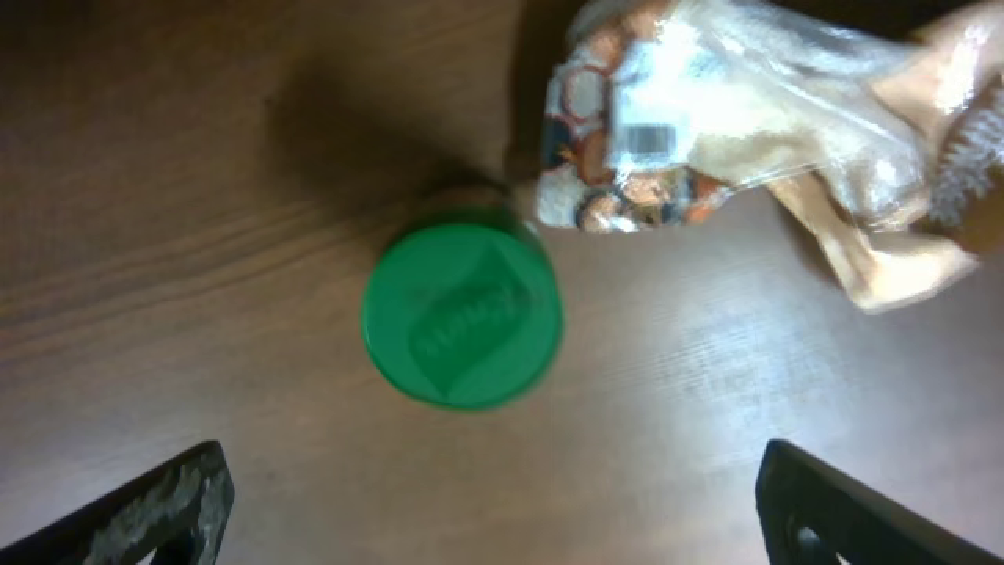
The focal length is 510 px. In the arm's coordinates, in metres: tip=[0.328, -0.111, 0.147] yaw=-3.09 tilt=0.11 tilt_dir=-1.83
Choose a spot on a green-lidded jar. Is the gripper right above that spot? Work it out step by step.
Green-lidded jar: at (461, 303)
Spot straight below the gripper: (490, 318)
Error right in the picture: about -0.010 m
Error up in the picture: about 0.006 m
Picture right, in the arm's axes = (cos(yaw), sin(yaw)) = (cos(-3.09), sin(-3.09)) = (-0.999, -0.052)
Picture up, in the arm's axes = (-sin(yaw), cos(yaw)) = (0.052, -0.999)
Move = error right * picture right + error up * picture up = -0.010 * (-0.999, -0.052) + 0.006 * (0.052, -0.999) = (0.010, -0.005) m
New position = tip + move = (0.328, -0.111) + (0.010, -0.005) = (0.338, -0.116) m
Distance to move = sqrt(0.010^2 + (-0.005)^2) = 0.011 m
Lined up (within 0.02 m)? 0.011 < 0.02, so yes
